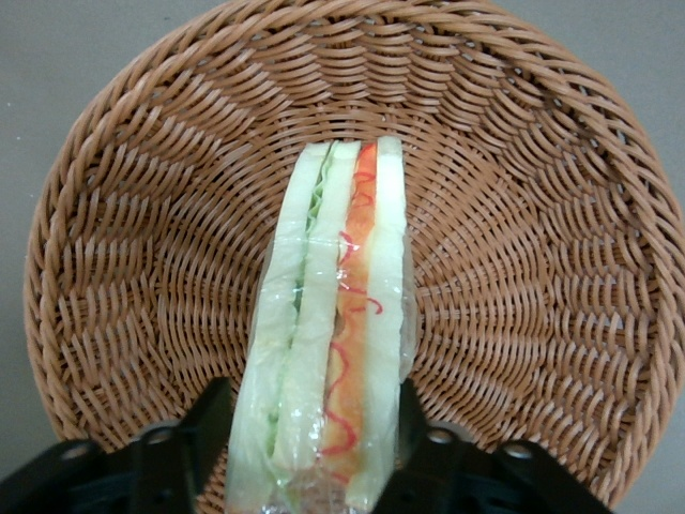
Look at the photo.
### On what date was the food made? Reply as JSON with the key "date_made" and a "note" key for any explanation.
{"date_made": null, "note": "The photo can't show when the food was made."}

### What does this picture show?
A sandwich in clear plastic wrap sits in a round woven basket, with black gripper fingers on either side of it.

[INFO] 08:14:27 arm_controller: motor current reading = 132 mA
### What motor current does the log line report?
132 mA

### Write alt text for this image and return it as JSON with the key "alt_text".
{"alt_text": "A plastic-wrapped sandwich with green and orange fillings between two black gripper fingers, over a brown wicker basket."}

### Find the distance between the sandwich seen at (337,322) and the basket seen at (535,214). Use millimetres.
135

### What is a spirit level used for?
It is used to check whether a surface is perfectly horizontal or vertical.

